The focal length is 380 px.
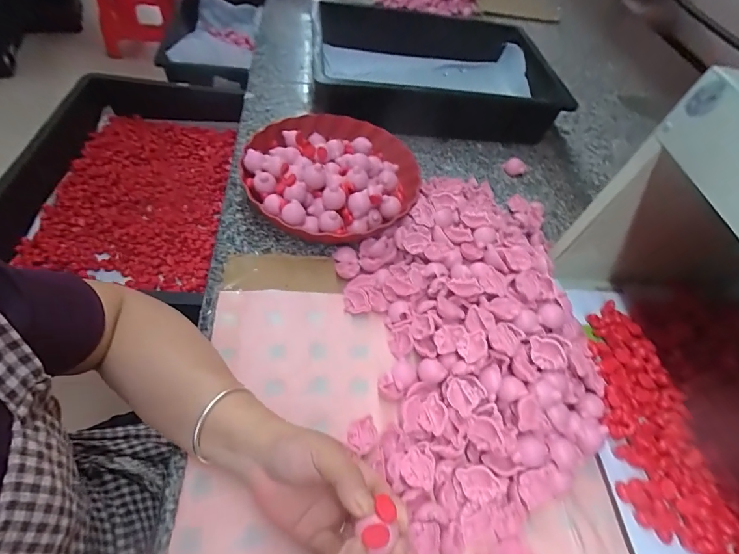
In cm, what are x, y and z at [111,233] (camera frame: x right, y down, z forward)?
(-48.0, -8.0, 71.1)

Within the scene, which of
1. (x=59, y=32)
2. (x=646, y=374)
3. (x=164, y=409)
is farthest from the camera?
(x=59, y=32)

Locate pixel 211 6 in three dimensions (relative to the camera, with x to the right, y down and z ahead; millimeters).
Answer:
(-480, -821, 1158)

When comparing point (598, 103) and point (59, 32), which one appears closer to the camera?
point (598, 103)

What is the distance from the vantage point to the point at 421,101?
1.974ft

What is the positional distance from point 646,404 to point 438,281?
253 mm

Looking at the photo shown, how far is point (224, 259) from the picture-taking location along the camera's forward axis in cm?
45.8

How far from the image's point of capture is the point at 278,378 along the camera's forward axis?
0.391 meters

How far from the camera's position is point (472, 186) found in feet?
1.891

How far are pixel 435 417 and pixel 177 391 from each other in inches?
9.03

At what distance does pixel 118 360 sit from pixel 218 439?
115 mm

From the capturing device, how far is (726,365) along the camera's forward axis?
0.428 meters

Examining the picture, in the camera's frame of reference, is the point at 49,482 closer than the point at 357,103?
Yes

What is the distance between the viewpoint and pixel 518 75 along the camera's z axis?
0.731m

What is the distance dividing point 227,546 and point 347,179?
39.0 centimetres

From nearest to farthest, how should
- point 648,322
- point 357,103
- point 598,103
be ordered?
point 648,322, point 357,103, point 598,103

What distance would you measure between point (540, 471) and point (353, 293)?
25.0 centimetres

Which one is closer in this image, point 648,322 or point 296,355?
point 296,355

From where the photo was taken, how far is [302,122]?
22.97 inches

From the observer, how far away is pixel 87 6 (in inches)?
75.93

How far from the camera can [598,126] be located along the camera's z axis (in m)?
0.777

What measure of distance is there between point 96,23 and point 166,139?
1731 mm

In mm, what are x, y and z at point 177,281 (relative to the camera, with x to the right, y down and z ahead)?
(-349, 9, 697)
